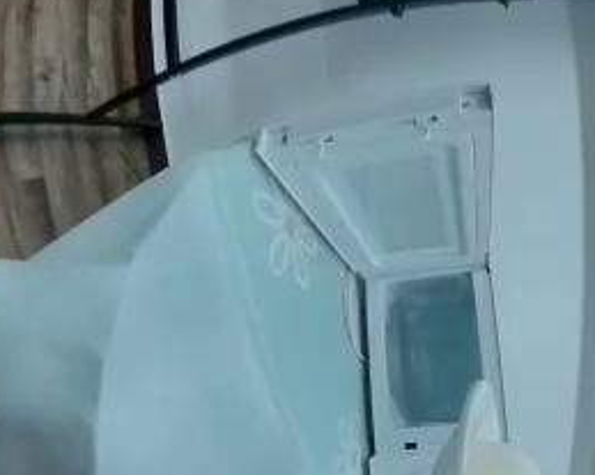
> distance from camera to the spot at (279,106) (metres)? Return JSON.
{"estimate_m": 1.082}
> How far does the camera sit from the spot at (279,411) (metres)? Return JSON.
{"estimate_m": 0.360}
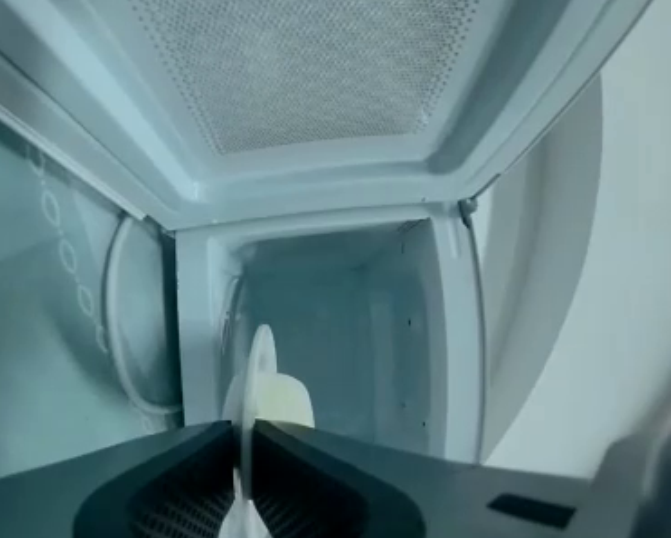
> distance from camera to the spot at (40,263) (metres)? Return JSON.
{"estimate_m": 0.078}
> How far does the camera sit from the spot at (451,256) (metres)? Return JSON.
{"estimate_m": 0.224}
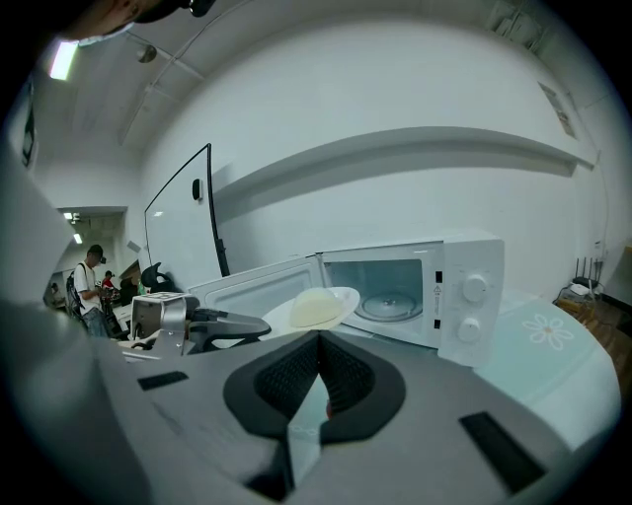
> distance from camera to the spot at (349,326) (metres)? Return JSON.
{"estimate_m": 0.453}
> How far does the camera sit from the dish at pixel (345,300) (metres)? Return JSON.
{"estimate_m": 0.232}
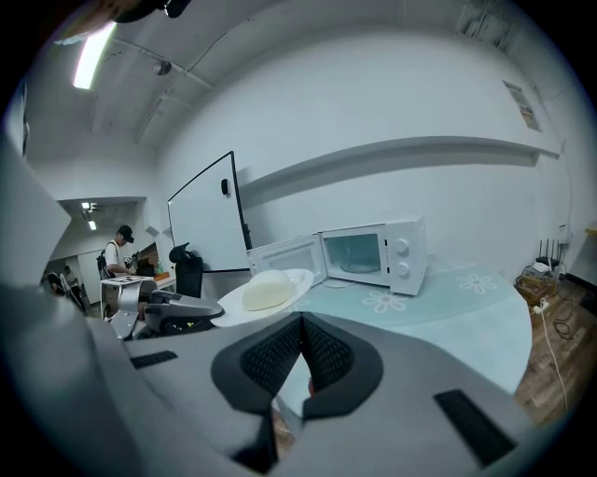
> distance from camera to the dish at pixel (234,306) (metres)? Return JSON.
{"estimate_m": 0.194}
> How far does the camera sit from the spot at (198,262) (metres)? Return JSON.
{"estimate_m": 1.102}
